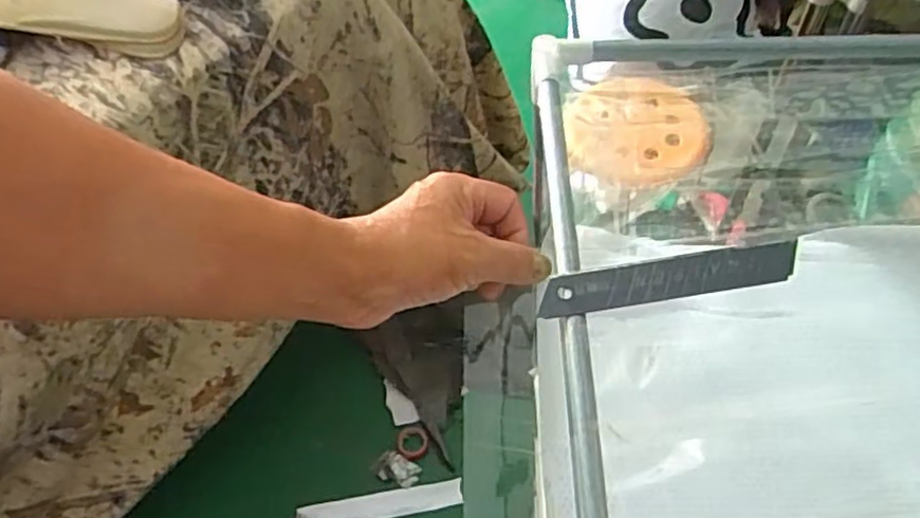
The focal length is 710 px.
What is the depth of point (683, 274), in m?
0.261
